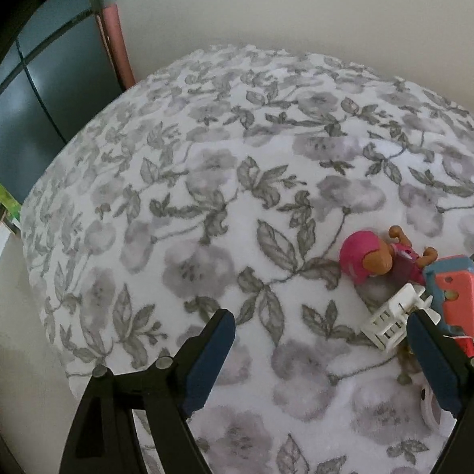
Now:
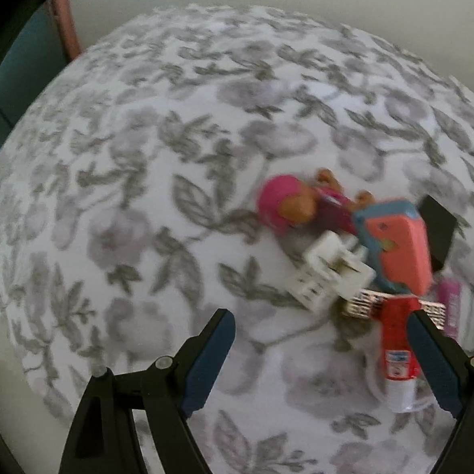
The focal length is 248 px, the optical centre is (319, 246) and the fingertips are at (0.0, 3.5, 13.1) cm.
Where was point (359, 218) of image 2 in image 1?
[429, 272]
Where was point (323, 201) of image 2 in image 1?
[398, 256]
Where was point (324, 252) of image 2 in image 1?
[402, 300]
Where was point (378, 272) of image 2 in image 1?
[441, 317]
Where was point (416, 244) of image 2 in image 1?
[473, 293]
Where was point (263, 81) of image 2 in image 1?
[334, 136]
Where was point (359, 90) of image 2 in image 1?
[418, 148]
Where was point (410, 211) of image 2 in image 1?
[471, 265]
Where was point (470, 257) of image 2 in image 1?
out of view
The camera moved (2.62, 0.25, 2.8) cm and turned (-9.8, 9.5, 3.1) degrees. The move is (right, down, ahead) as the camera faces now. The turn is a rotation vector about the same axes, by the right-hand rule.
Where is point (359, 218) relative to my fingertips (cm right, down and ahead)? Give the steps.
Same point in image 1: (429, 272)
Lens distortion: too large to triangulate
Depth by eye ≈ 14.3 cm
Right of the camera = (x - centre x) * depth / focal length = (359 - 319) * 14.3 / 248 = 2.3 cm
Down from the camera = (y - centre y) * depth / focal length = (218 - 246) * 14.3 / 248 = -1.6 cm
Offset = (right, down, depth) - fingertips = (2.3, -1.6, 14.3) - (0.0, 3.5, 13.1) = (2.3, -5.1, 1.2) cm
Is that point where the fingertips would close? no
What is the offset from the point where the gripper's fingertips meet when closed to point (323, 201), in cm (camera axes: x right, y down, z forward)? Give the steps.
Same point in image 1: (398, 256)
Lens distortion: too large to triangulate
Depth by eye ≈ 16.0 cm
Right of the camera = (x - centre x) * depth / focal length = (323 - 319) * 16.0 / 248 = 0.3 cm
Down from the camera = (y - centre y) * depth / focal length = (201 - 246) * 16.0 / 248 = -2.9 cm
Offset = (right, down, depth) - fingertips = (0.3, -2.9, 16.0) - (0.0, 3.5, 13.1) = (0.3, -6.4, 2.9) cm
Is that point where the fingertips would close? no
